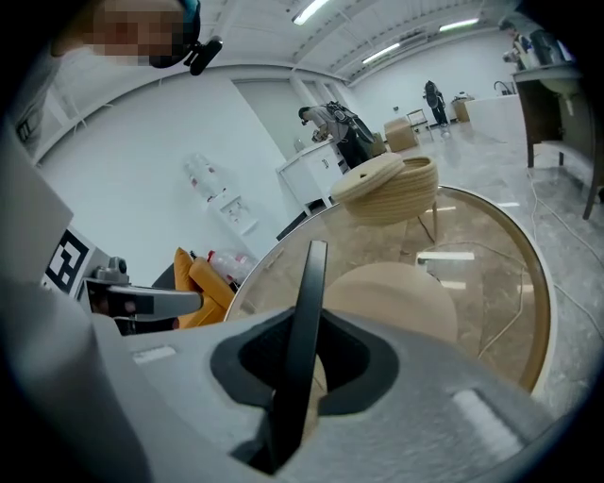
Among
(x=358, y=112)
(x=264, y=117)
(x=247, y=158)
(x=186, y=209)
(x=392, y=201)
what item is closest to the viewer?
(x=392, y=201)

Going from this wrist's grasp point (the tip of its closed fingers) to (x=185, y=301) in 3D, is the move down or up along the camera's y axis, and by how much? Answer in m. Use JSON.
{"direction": "down", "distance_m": 0.024}

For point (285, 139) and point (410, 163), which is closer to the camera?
point (410, 163)

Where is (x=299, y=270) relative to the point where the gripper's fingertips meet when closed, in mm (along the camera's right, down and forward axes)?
(-19, 72, 426)

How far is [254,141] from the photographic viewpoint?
1.643 meters

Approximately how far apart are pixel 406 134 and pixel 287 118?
243.9 cm

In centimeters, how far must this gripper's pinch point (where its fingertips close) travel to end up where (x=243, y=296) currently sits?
34.1

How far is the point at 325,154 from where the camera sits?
5.872 feet

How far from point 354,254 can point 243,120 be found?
218.5 centimetres

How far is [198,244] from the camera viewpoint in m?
1.254

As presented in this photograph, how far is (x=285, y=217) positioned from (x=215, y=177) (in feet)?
3.292

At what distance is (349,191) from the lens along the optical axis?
23.7 centimetres

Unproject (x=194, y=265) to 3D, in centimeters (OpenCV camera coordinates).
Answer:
(-70.8, 17.9, 76.8)

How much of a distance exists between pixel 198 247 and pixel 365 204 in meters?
1.576

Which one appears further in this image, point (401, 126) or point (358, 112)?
point (358, 112)

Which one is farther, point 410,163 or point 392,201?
point 410,163

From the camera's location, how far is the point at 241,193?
154.5 cm

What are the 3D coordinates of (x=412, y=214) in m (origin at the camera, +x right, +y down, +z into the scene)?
(0.192, -0.041, 0.223)

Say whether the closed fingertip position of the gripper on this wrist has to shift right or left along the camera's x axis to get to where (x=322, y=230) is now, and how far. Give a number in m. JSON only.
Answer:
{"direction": "right", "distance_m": 0.065}

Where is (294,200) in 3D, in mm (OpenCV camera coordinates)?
(-170, -540, 2057)

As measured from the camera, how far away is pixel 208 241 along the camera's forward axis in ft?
4.294

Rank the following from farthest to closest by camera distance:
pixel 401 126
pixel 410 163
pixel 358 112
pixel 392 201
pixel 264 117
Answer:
pixel 358 112 → pixel 401 126 → pixel 264 117 → pixel 410 163 → pixel 392 201

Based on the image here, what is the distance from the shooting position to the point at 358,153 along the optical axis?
1.961 m

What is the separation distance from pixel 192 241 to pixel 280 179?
1343 mm

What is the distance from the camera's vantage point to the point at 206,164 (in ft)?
3.667

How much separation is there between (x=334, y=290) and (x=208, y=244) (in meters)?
1.368

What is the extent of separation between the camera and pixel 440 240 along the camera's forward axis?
31.0cm
